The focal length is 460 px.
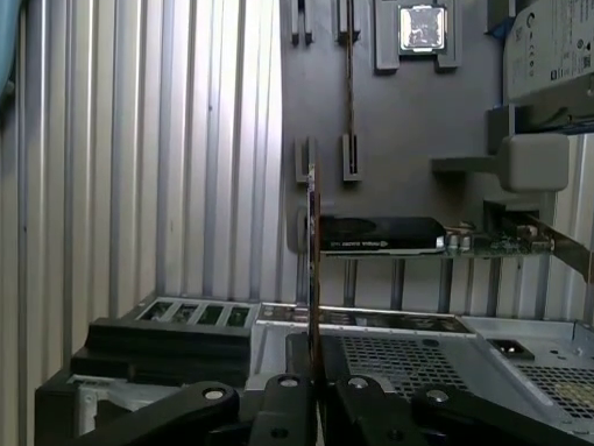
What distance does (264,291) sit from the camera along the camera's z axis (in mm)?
381

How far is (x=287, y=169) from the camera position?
0.365 meters

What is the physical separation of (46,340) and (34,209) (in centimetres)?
11.3

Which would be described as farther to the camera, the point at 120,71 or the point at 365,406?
the point at 120,71

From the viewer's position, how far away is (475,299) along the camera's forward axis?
0.384 metres

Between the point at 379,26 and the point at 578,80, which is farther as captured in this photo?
the point at 379,26

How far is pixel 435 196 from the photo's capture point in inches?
14.38

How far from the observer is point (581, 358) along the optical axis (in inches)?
13.51

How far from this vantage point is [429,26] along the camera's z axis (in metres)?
0.339

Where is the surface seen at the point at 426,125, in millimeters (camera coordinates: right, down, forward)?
(101, -76, 359)

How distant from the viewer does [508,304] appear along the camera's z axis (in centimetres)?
38.4

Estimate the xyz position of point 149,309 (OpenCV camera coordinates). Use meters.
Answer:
(-0.111, 0.064, 0.343)

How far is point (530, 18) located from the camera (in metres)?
0.308

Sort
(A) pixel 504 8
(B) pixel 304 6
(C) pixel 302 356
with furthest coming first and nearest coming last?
(B) pixel 304 6, (A) pixel 504 8, (C) pixel 302 356

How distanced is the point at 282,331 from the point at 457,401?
216 millimetres

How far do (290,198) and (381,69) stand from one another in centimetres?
12.0

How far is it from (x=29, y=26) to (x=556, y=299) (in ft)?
1.584

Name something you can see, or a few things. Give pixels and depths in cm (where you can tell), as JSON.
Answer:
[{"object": "expansion card", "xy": [395, 234], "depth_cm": 30.0}, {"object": "ram", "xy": [311, 248]}]
